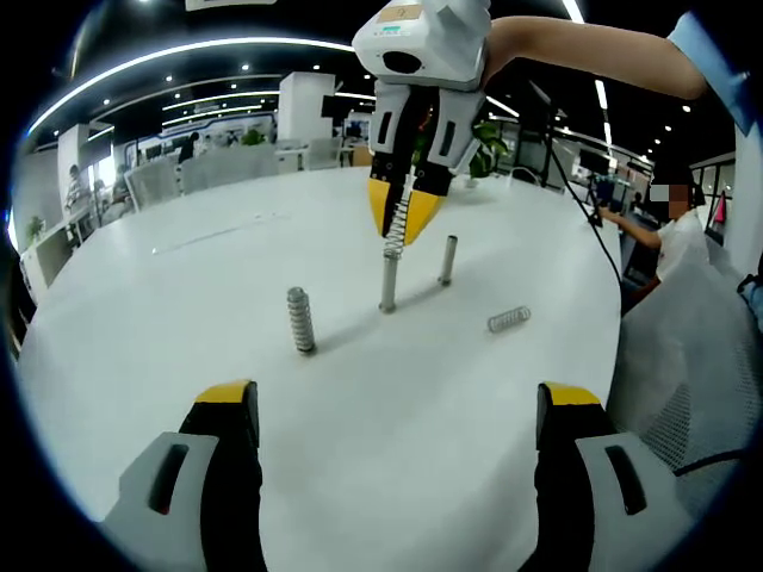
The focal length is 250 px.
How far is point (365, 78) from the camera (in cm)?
452.2
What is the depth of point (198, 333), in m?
0.191
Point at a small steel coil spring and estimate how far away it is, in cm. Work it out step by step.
Location: (396, 237)
Edges: (393, 256), (399, 200)
Size in pixels = √((399 - 393)² + (256 - 200)²) = 56 px
Real size ≈ 4.7 cm
Distance = focal length × real size / size in pixels = 250 × 4.7 / 56 = 21.0 cm
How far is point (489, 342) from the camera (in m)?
0.217
